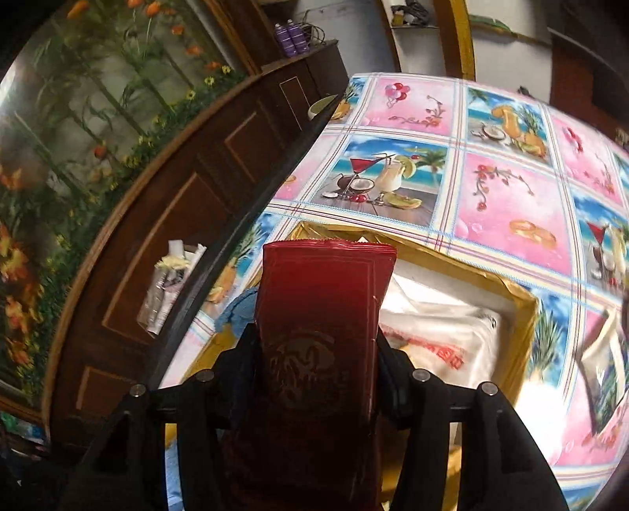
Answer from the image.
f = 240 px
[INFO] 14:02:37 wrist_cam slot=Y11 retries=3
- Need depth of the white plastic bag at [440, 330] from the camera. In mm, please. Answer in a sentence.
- In this image, the depth of the white plastic bag at [440, 330] is roughly 114 mm.
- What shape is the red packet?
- A tall, flat rectangle
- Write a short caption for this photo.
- A black gripper holds a dark red packet above a table with a colourful fruit-and-cocktail tablecloth.
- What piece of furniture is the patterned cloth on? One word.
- Table
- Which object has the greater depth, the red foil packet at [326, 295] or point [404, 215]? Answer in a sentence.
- For the red foil packet at [326, 295] versus point [404, 215], the deeper object is point [404, 215].
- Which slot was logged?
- Slot Y11
